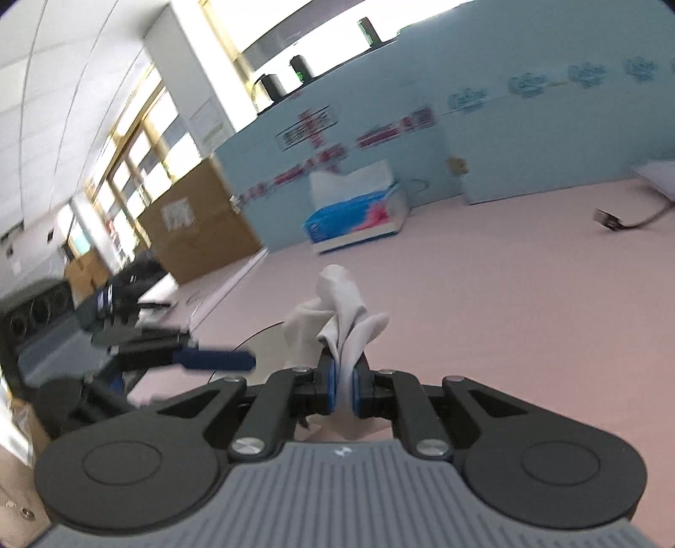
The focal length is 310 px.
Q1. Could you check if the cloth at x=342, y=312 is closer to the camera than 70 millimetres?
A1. No

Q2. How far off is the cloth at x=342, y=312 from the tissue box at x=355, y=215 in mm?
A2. approx 354 millimetres

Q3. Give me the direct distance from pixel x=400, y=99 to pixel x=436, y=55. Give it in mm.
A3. Straight line: 120 millimetres.

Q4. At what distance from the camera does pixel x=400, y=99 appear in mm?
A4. About 440 millimetres.

